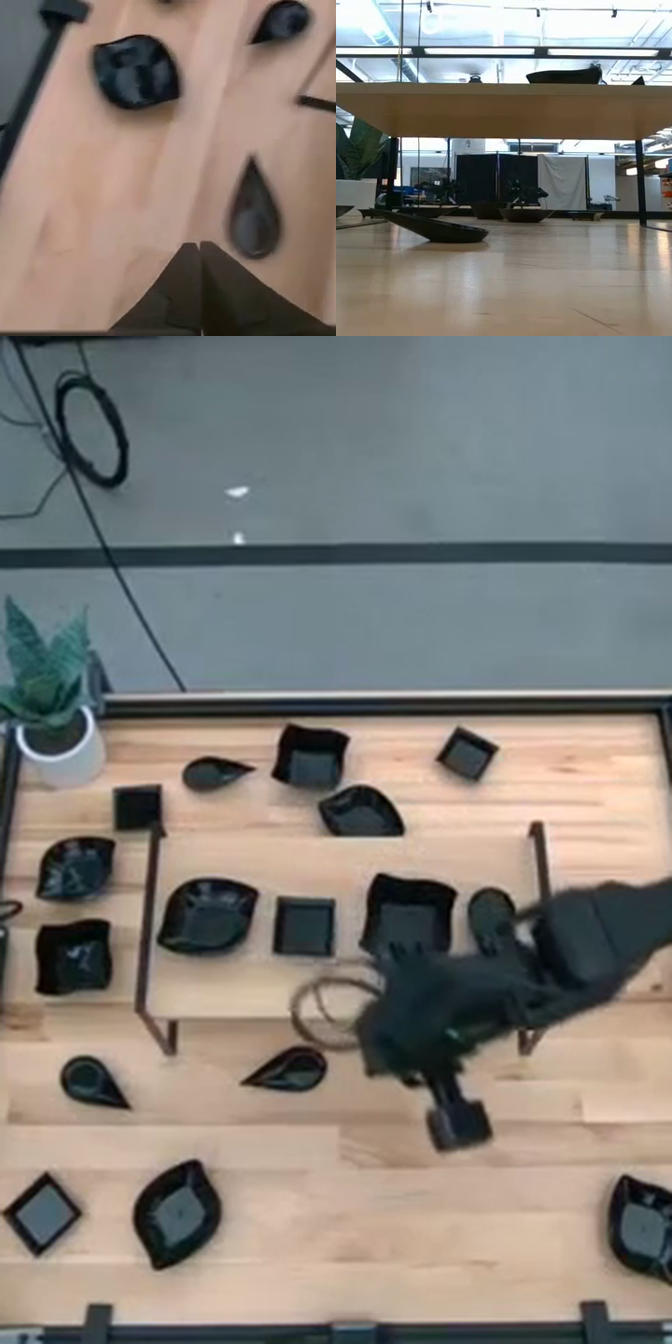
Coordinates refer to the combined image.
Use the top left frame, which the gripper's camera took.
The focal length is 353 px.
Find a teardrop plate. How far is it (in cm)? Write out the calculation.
Location: (255, 218)
Endpoints: (254, 158), (254, 258)
Apparent size = 258 − 158 = 100 px
Real size ≈ 9.7 cm
Depth = focal length × real size / apparent size = 353 × 9.7 / 100 = 34.2 cm
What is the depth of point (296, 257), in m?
0.321
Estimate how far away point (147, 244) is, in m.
0.332
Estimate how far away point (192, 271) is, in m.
0.083
